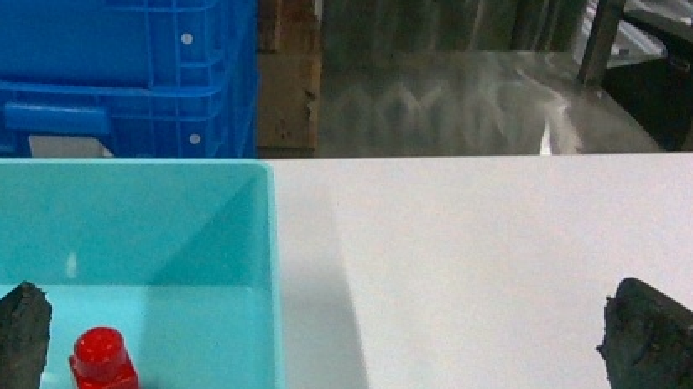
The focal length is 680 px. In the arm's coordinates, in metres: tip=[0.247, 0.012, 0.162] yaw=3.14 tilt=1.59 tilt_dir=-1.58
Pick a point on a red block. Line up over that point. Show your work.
Red block: pixel (103, 386)
Spot straight below the gripper: below the image
Offset right in the image ≈ -0.091 m
Offset up in the image ≈ 0.171 m
Image right, in the arm's axes = (cos(yaw), sin(yaw)) = (cos(3.14), sin(3.14)) = (-1.000, 0.002)
Image up, in the arm's axes = (-sin(yaw), cos(yaw)) = (-0.002, -1.000)
Move = offset right · image right + offset up · image up = -0.091 · (-1.000, 0.002) + 0.171 · (-0.002, -1.000) = (0.091, -0.171) m
Target = tip + move = (0.247, 0.012) + (0.091, -0.171) = (0.338, -0.159) m
Distance to move = √(0.091² + (-0.171)²) = 0.194 m
Lined up before the move (within 0.02 m)? 0.194 ≥ 0.02, so no
